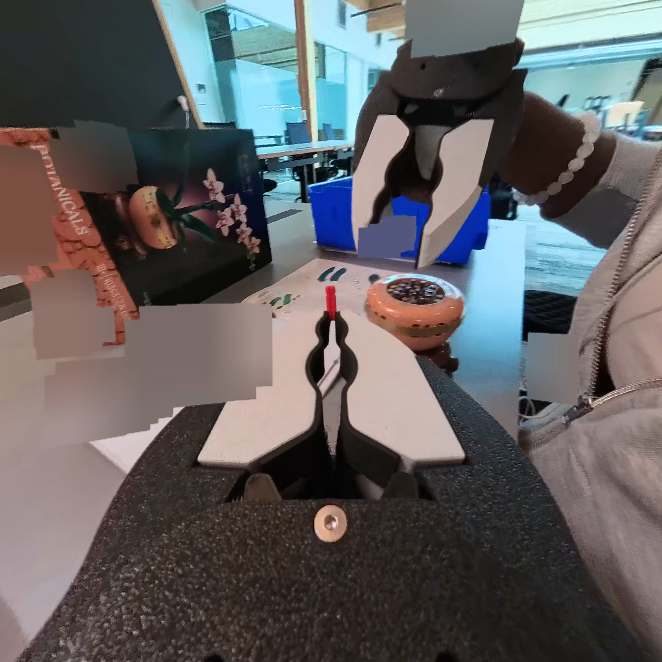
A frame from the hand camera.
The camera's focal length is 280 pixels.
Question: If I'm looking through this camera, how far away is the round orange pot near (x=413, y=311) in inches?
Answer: 8.0

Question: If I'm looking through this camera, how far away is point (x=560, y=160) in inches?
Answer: 9.6

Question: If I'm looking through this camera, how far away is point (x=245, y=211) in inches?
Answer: 15.8

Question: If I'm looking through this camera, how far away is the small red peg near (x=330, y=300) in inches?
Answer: 5.0

